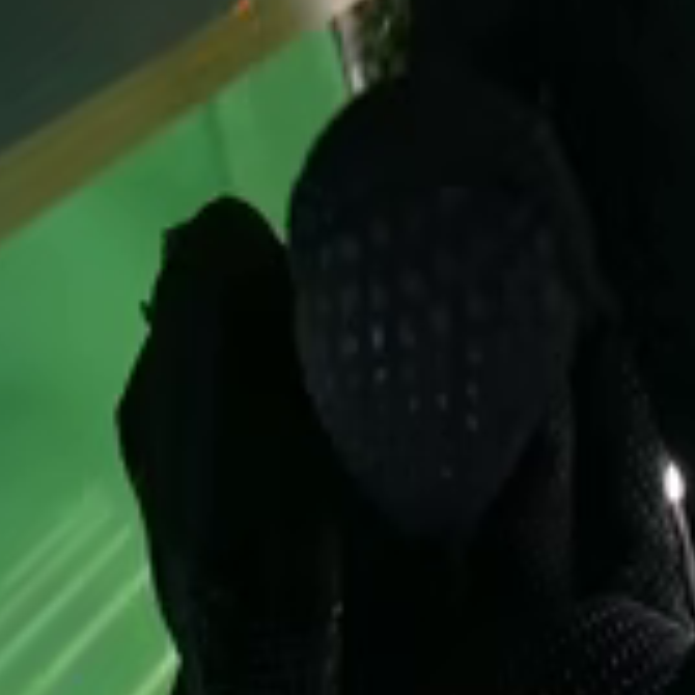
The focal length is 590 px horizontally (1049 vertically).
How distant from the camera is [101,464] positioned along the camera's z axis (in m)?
1.121

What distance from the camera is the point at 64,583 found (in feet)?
3.648

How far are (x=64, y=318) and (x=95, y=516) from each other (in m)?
0.205

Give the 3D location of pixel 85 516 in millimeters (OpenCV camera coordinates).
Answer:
(-458, 164, 1117)

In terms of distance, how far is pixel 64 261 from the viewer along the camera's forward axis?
108.5 centimetres

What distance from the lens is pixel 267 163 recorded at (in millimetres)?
1204

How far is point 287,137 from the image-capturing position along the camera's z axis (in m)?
1.216

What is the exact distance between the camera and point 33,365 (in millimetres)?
1083

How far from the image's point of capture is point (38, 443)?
109.2 cm

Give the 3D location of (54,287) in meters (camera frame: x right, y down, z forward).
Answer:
(-0.504, -0.062, 1.084)

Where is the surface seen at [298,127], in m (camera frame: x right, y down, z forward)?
(-0.099, -0.259, 1.222)

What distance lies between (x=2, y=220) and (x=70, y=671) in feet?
2.928

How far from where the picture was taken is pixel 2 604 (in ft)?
3.572

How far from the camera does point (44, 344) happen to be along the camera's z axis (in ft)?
3.561
